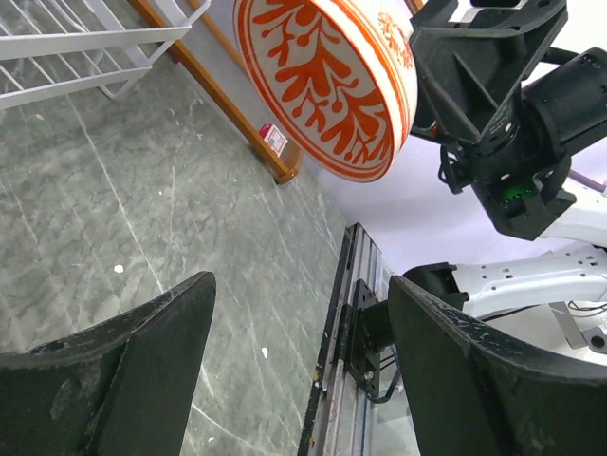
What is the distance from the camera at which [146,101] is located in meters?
0.399

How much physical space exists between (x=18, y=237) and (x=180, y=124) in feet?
0.796

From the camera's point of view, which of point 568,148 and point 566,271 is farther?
point 566,271

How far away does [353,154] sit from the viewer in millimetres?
224

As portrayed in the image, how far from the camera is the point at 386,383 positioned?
0.516 meters

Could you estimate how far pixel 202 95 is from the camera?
1.661ft

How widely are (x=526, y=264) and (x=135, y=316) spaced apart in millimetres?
506

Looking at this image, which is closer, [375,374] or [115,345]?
[115,345]

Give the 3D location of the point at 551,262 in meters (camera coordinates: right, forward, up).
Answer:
(0.318, 0.469, -0.041)

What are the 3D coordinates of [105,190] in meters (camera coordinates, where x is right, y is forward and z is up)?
(-0.159, 0.297, 0.032)

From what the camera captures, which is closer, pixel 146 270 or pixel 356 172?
pixel 356 172

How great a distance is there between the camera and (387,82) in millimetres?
150

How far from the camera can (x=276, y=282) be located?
0.436 m

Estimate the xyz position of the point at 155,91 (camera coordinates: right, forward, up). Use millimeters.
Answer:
(-168, 419, 157)

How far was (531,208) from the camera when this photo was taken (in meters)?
0.332

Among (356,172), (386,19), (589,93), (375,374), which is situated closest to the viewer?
(386,19)

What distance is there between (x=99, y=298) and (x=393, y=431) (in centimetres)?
40.7

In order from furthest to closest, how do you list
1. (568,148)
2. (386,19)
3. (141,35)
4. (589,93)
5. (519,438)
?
(568,148) > (589,93) > (141,35) > (386,19) > (519,438)

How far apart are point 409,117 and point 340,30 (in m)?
0.050

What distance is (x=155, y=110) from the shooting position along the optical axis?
0.404m

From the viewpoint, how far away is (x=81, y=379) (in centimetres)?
6.1

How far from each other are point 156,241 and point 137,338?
25.1 centimetres

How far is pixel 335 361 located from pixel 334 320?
0.208 feet
